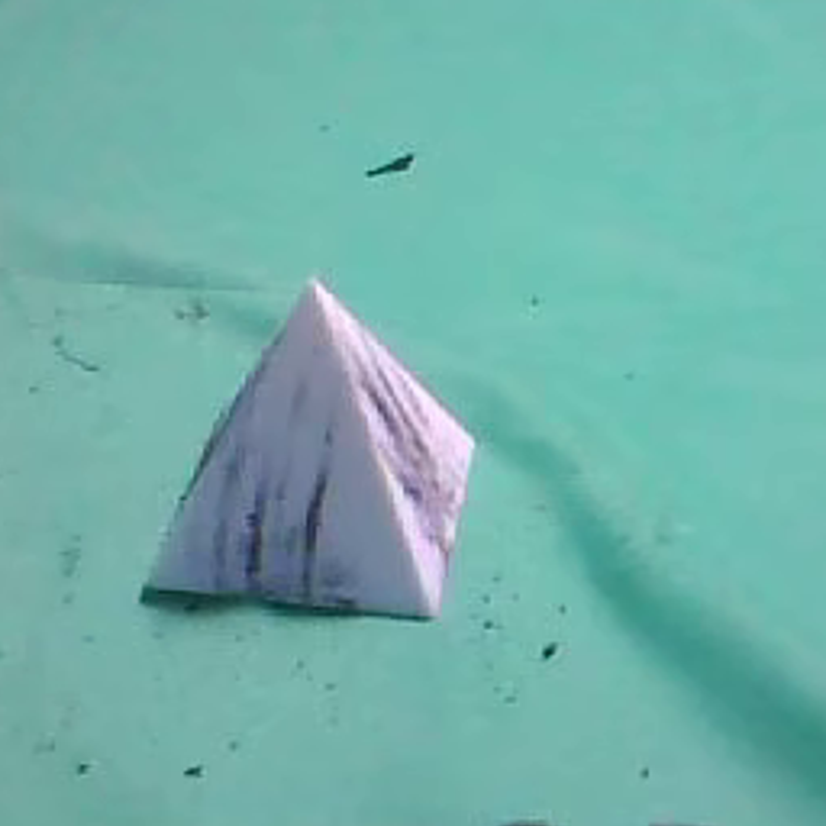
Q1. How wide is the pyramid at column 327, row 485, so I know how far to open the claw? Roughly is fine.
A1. 2 inches

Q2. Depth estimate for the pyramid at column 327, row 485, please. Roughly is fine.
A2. 12 inches

